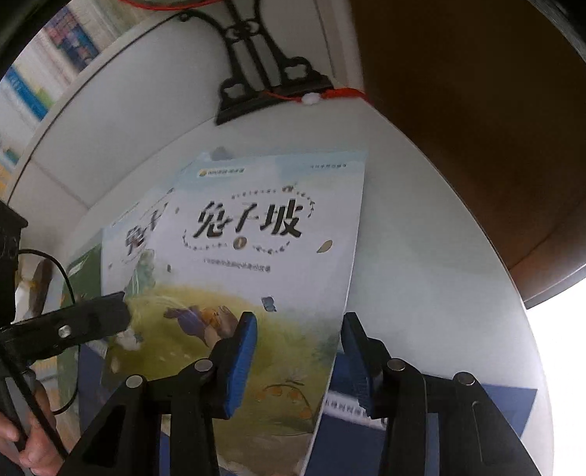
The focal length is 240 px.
<question>What depth would a depth sensor at the camera report for the white tabletop at (429,254)?
Options: 125 mm | 87 mm | 180 mm | 60 mm</question>
<answer>125 mm</answer>
<question>What's the depth of point (308,358) in this frame?
Options: 52 mm | 26 mm | 102 mm</question>
<answer>102 mm</answer>
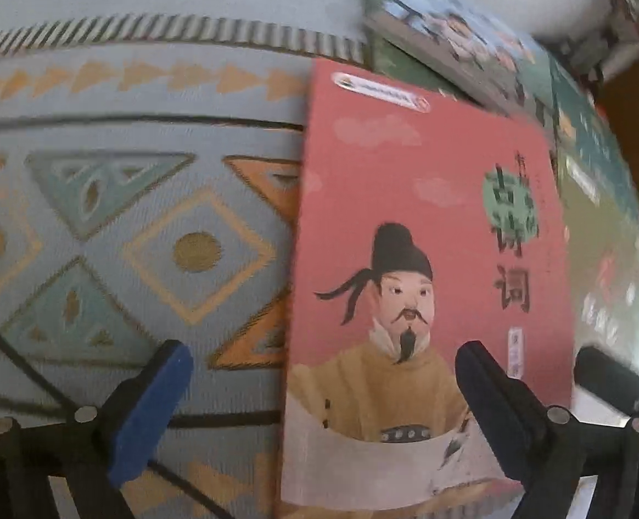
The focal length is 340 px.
<question>What depth would a depth sensor at the camera report for the patterned rug at (106,233)?
Options: 121 mm | 59 mm</question>
<answer>121 mm</answer>
<question>What's the depth of point (356,290) in this frame?
Options: 76 mm | 140 mm | 41 mm | 258 mm</question>
<answer>140 mm</answer>
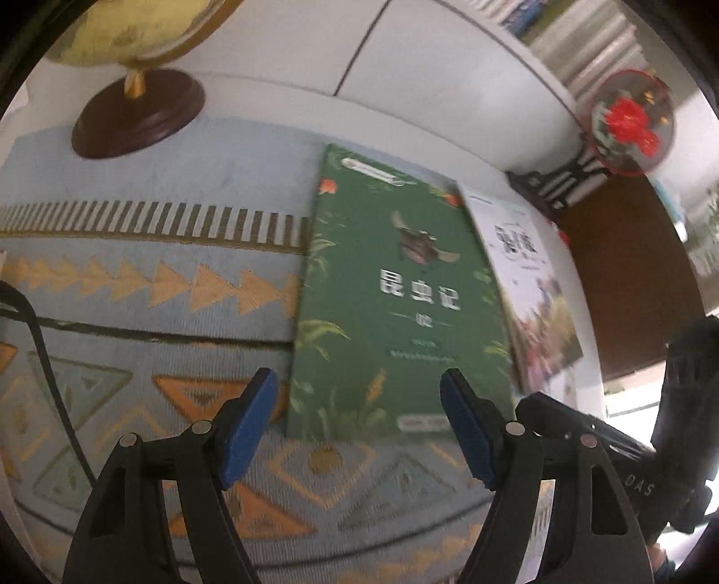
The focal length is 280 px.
<question>What depth would a depth sensor at the camera report for point (271,95)?
Options: 79 mm | 218 mm | 131 mm</question>
<answer>218 mm</answer>
<question>What's the depth of point (349,94) in this frame?
Options: 264 mm | 183 mm | 380 mm</question>
<answer>264 mm</answer>
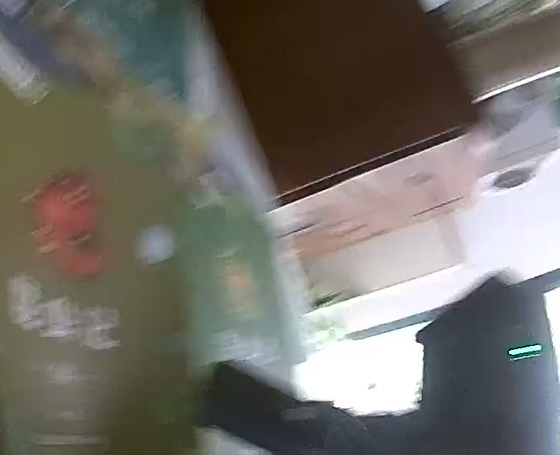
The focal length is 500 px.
<question>What depth would a depth sensor at the camera report for the brown cabinet at (323,35)?
Options: 2114 mm | 523 mm | 1051 mm | 260 mm</question>
<answer>523 mm</answer>
<question>What's the depth of point (253,199) in this frame?
Options: 232 mm | 440 mm</question>
<answer>440 mm</answer>
